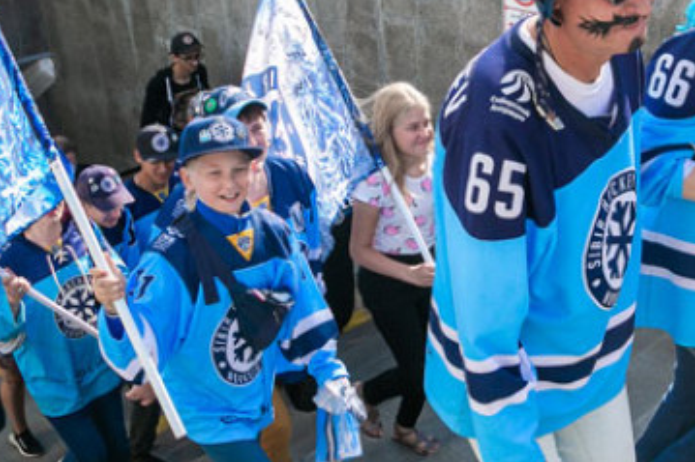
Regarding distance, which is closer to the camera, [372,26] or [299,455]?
[299,455]

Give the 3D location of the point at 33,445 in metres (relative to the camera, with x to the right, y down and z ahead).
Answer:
(-1.86, 1.28, 6.96)

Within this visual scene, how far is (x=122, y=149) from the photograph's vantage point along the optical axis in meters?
11.7

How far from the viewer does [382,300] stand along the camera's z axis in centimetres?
516

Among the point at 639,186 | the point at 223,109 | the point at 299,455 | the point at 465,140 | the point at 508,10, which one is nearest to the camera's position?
the point at 465,140

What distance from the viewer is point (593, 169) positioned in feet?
8.91

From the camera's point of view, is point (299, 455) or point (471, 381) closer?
point (471, 381)

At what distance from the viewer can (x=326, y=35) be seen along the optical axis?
8506 mm

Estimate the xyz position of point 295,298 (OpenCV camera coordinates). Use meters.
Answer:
(-0.19, 0.25, 4.20)

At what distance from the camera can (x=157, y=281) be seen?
3905 millimetres

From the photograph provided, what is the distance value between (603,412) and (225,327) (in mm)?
1441

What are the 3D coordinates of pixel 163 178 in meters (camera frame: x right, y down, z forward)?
(-0.90, -0.26, 5.73)

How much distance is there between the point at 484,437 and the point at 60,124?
1031 centimetres

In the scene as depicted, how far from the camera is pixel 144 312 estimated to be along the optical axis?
3897 mm

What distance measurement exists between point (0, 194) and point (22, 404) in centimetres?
347

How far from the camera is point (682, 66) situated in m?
3.18

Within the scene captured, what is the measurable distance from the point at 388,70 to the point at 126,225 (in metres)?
3.23

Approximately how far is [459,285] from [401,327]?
100 inches

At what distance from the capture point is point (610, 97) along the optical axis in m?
2.78

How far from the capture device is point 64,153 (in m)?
6.37

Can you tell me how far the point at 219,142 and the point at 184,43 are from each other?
407 cm

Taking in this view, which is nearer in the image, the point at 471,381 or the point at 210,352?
the point at 471,381

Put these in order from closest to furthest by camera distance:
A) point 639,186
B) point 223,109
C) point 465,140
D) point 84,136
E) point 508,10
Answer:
1. point 465,140
2. point 639,186
3. point 223,109
4. point 508,10
5. point 84,136
